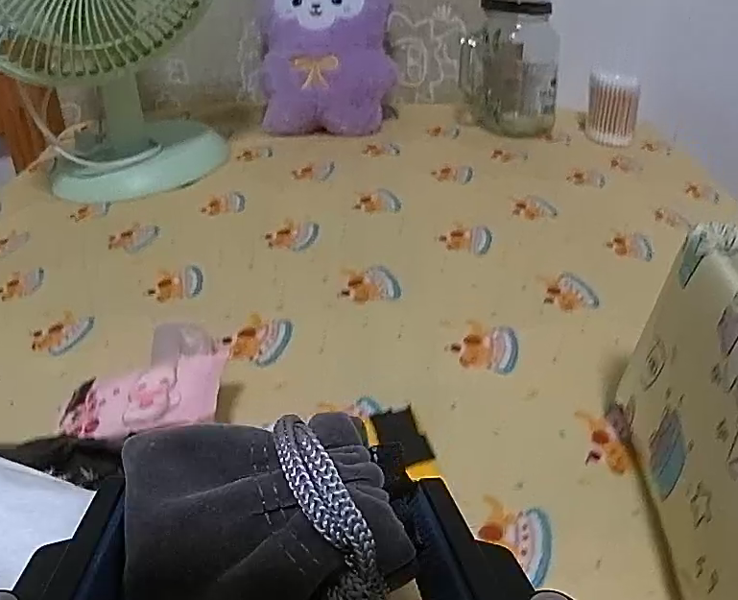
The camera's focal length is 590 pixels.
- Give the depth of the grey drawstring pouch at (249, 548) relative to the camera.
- 90 mm.
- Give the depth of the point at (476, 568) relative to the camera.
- 86 mm.
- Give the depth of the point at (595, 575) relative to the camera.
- 185 mm.
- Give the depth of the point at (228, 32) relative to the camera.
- 612 mm.
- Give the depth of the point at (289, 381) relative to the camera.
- 273 mm.
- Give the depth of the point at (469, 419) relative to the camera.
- 252 mm.
